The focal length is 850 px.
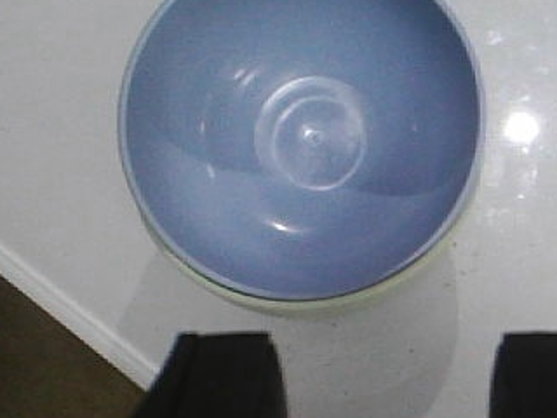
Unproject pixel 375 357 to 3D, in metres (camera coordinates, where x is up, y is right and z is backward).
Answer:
(-0.060, 0.039, -0.345)

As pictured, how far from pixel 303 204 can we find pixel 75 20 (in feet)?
0.557

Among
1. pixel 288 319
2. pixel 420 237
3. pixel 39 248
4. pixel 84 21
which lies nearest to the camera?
pixel 420 237

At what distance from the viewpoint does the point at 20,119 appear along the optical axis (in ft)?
1.390

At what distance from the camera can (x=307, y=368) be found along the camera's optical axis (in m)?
0.347

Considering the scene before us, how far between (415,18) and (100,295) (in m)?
0.176

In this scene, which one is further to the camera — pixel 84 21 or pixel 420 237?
pixel 84 21

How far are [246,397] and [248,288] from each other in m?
0.208

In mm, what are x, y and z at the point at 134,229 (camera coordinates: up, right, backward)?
(-9, -63, -388)

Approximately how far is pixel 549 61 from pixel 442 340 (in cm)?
14.8

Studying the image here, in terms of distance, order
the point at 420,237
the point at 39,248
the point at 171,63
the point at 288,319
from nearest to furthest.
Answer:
the point at 420,237 < the point at 171,63 < the point at 288,319 < the point at 39,248

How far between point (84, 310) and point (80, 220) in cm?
4.3

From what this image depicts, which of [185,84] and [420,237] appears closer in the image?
[420,237]

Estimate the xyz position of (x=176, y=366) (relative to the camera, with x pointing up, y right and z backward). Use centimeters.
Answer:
(-1.9, -1.2, -10.8)

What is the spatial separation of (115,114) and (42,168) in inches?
1.62

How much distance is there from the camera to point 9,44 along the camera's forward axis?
44.6 centimetres

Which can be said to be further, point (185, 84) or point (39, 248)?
point (39, 248)

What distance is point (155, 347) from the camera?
1.185 feet

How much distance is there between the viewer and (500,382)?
10.9 cm

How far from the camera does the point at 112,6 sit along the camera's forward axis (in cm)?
44.9

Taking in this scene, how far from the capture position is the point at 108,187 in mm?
400

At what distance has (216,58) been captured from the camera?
345mm

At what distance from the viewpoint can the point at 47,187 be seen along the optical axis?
404 mm
